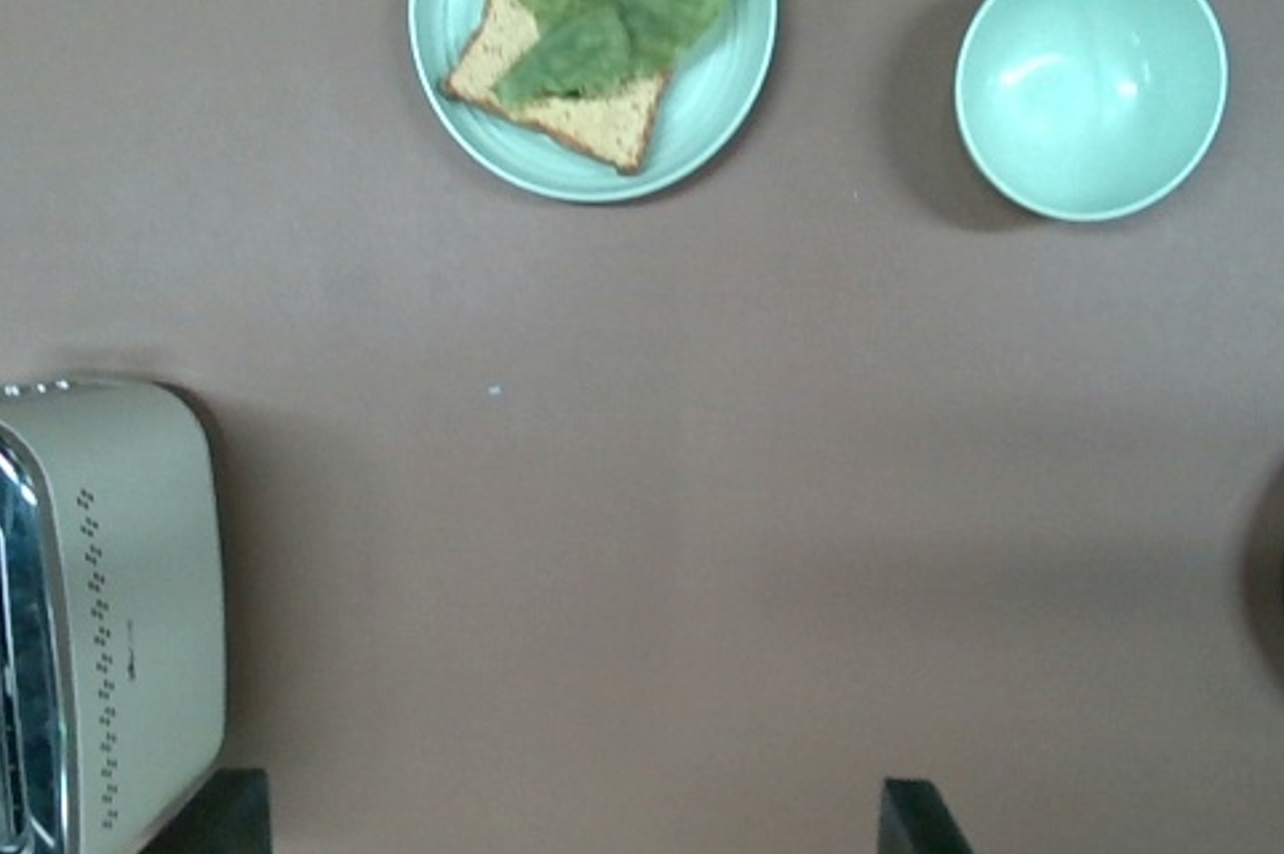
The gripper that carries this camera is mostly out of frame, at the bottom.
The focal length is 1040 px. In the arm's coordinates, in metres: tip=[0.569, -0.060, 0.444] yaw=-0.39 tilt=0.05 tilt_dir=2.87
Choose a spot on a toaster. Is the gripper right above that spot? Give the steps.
Toaster: pixel (25, 527)
Going straight down, the gripper lands at: (663, 478)
Offset right in the image ~ -0.273 m
Offset up in the image ~ 0.004 m
Image right, in the arm's axes = (cos(yaw), sin(yaw)) = (cos(-0.39), sin(-0.39)) = (0.925, -0.380)
Image up, in the arm's axes = (-sin(yaw), cos(yaw)) = (0.380, 0.925)
Move = offset right * image right + offset up * image up = -0.273 * (0.925, -0.380) + 0.004 * (0.380, 0.925) = (-0.251, 0.107) m
Target = tip + move = (0.569, -0.060) + (-0.251, 0.107) = (0.318, 0.047) m
Length of the move = sqrt((-0.251)**2 + 0.107**2) = 0.273 m
Lined up (within 0.02 m)? 0.273 >= 0.02, so no
